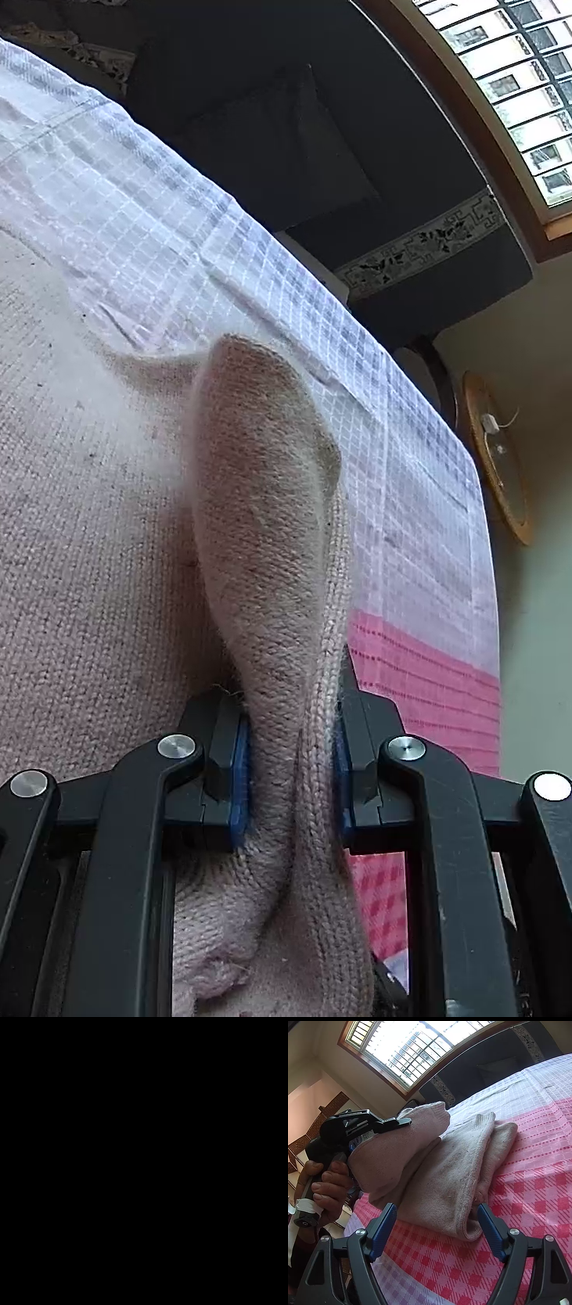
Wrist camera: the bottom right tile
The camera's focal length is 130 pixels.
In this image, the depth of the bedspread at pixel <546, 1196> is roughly 3.8in.
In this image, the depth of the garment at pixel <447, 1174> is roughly 8.0in.
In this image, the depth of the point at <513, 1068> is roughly 28.3in.
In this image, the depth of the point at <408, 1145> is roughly 8.7in.
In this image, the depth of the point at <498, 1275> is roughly 3.1in.
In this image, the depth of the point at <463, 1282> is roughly 3.8in.
